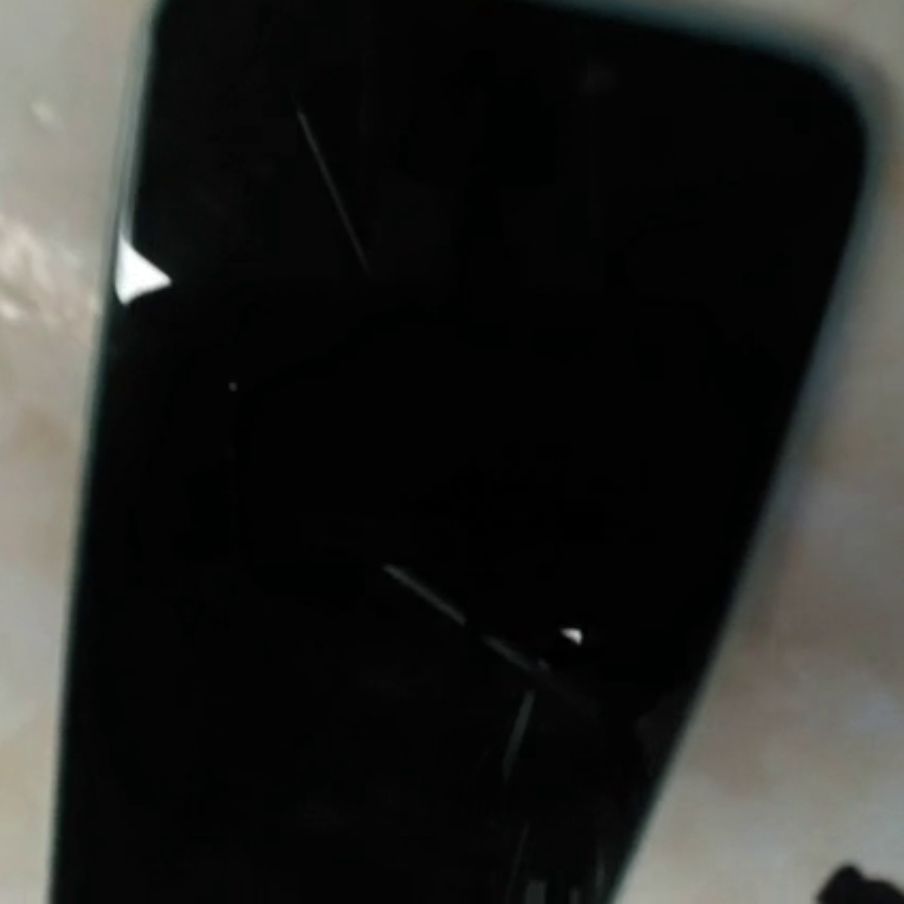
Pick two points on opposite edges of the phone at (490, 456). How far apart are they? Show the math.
Real size ≈ 7.5 cm
Endpoints: (98, 410), (768, 489)
Apparent size = √((768 − 98)² + (489 − 410)²) = 675 px
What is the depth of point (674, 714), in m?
0.124
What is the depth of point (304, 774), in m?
0.130
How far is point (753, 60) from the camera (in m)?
0.103
